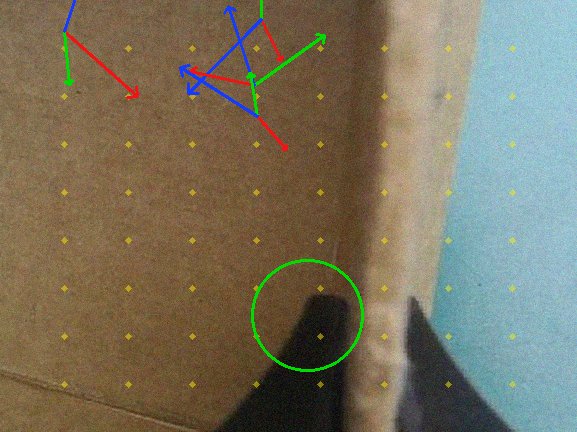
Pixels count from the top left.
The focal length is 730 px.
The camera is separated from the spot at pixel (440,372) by 9.5 centimeters.
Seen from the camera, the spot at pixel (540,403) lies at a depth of 30.9 centimeters.
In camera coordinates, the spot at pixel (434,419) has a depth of 8.3 centimeters.
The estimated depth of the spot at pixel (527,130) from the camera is 33.4 centimeters.
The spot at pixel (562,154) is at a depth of 32.8 centimeters.
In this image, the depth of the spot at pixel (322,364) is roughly 9.6 centimeters.
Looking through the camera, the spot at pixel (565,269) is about 31.8 centimeters away.
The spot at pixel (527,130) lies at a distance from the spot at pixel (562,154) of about 2.0 centimeters.
